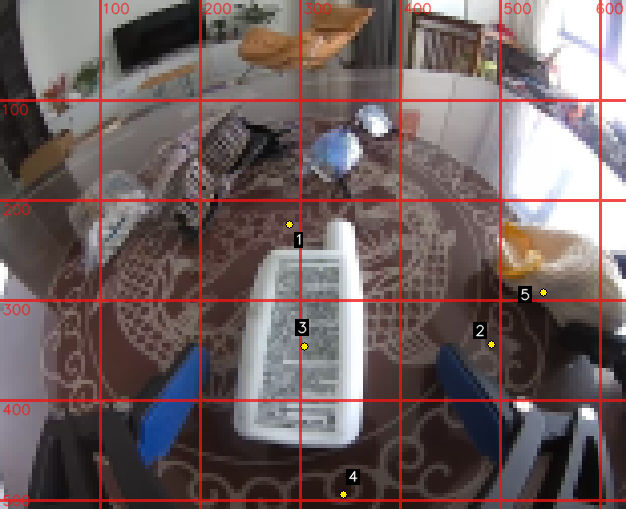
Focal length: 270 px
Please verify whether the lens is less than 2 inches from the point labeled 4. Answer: No
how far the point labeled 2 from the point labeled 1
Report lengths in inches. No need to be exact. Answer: 5
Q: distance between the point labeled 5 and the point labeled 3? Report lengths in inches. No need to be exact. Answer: 5
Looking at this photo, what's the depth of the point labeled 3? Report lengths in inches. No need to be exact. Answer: 4
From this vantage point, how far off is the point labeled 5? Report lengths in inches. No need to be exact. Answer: 4
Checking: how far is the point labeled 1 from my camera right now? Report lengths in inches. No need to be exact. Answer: 6
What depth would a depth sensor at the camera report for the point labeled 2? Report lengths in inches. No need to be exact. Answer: 4
